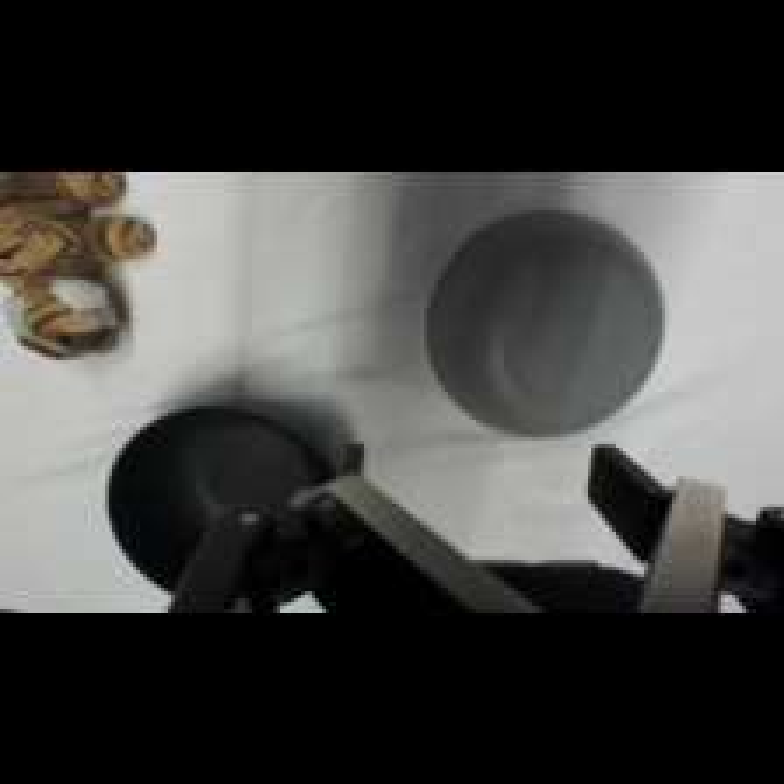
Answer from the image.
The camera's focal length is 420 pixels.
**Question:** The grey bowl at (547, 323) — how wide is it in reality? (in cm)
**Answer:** 15.4 centimeters

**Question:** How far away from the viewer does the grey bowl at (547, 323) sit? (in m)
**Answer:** 0.268 meters

